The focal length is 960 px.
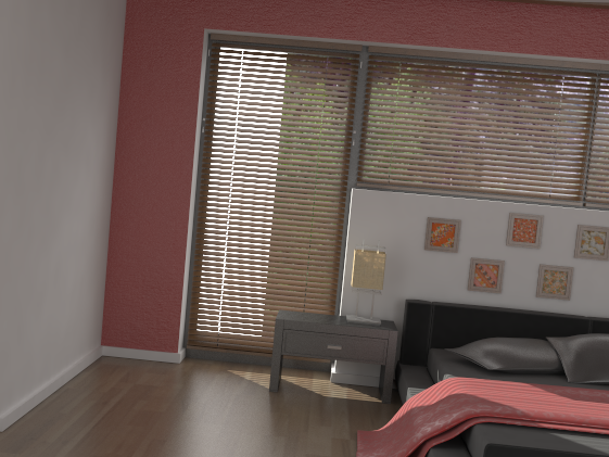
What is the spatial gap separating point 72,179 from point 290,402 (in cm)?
170

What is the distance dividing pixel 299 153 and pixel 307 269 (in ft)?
2.44

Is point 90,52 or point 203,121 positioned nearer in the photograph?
point 90,52

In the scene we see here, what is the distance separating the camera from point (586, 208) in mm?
6163

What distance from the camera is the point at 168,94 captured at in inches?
236

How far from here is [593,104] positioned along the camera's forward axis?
20.0 feet

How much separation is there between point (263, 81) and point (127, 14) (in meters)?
0.94

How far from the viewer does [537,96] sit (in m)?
6.17

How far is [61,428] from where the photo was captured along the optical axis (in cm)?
434

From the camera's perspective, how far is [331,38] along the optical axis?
19.5ft

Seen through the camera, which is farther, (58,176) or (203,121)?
(203,121)

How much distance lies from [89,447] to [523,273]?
2957mm

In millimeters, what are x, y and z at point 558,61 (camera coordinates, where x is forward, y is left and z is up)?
(6072, -1567, 1031)

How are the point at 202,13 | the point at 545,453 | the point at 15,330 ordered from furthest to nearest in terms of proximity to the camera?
1. the point at 202,13
2. the point at 15,330
3. the point at 545,453

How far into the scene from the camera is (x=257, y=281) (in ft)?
20.3

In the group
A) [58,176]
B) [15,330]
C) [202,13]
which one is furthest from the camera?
[202,13]

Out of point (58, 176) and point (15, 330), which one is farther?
point (58, 176)

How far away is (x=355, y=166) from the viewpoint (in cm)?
619

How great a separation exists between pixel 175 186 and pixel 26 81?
6.28 feet

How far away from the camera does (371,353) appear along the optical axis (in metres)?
5.50

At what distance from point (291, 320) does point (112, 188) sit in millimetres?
1478

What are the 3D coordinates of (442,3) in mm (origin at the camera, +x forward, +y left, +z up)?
(5919, -831, 1358)

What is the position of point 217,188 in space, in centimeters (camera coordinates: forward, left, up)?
(620, 56, 26)
